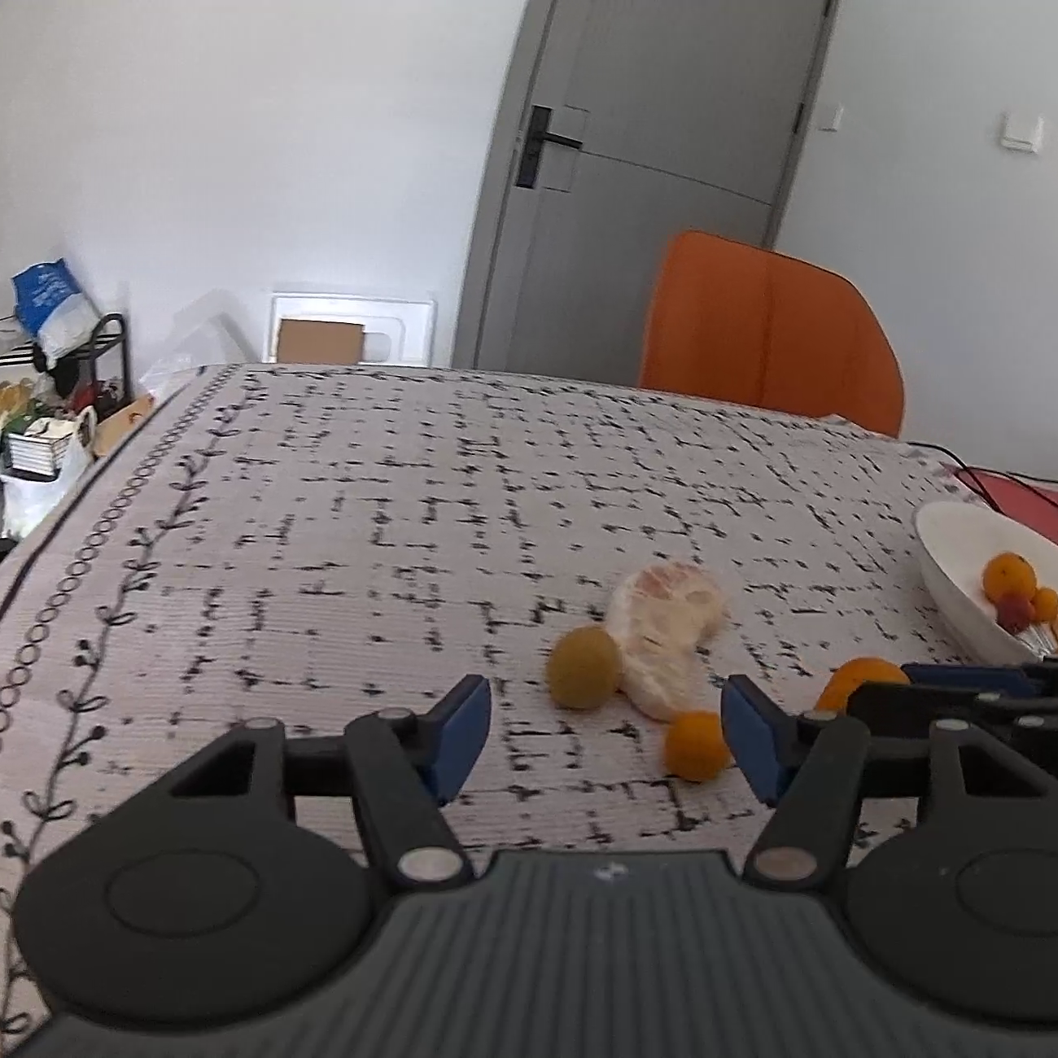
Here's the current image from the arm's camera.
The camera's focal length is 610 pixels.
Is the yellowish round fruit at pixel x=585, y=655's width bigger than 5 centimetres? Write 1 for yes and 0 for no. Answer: 0
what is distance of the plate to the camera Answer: 36.6 centimetres
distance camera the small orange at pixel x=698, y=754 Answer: 18.4 centimetres
